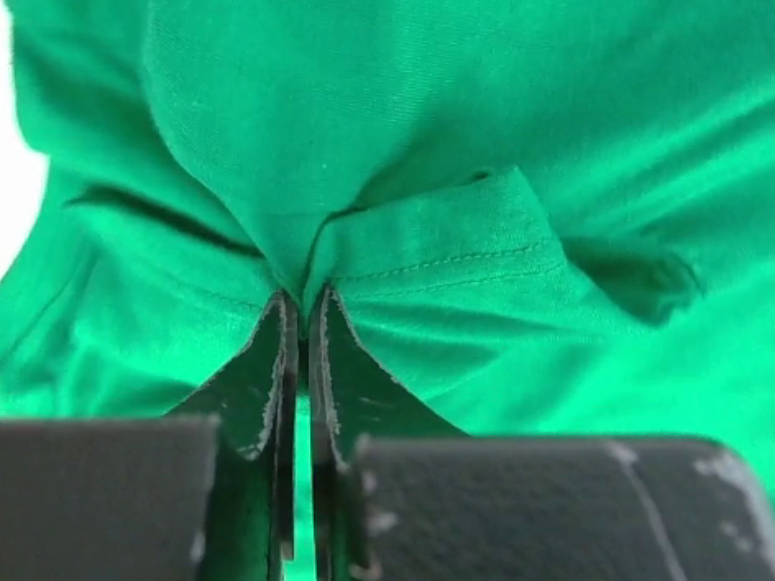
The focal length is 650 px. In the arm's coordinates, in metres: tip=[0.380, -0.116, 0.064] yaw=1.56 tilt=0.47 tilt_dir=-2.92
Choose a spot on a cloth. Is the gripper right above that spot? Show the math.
Cloth: at (513, 109)
Where the gripper would land: (312, 280)
Gap right in the image ≈ 0.048 m
Gap up in the image ≈ 0.039 m
Image right, in the arm's axes = (cos(yaw), sin(yaw)) = (cos(1.56), sin(1.56)) = (0.011, 1.000)
Image up, in the arm's axes = (-sin(yaw), cos(yaw)) = (-1.000, 0.011)
Move = gap right × image right + gap up × image up = 0.048 × (0.011, 1.000) + 0.039 × (-1.000, 0.011) = (-0.038, 0.048) m
Target = tip + move = (0.380, -0.116) + (-0.038, 0.048) = (0.342, -0.068) m
Distance to move = √((-0.038)² + 0.048²) = 0.061 m
Lined up (within 0.02 m)? 0.061 ≥ 0.02, so no
